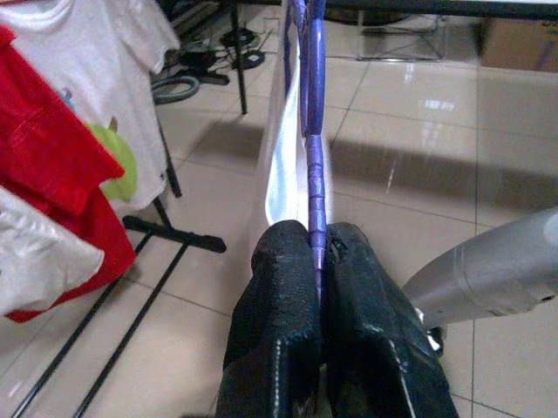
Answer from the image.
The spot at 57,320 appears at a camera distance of 101.8 cm.
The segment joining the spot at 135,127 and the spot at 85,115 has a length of 12.7 cm.
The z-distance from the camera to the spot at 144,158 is 92.6 cm.
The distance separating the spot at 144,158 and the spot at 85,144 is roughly 32.0 cm.
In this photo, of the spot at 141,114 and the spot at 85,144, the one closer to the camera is the spot at 85,144.
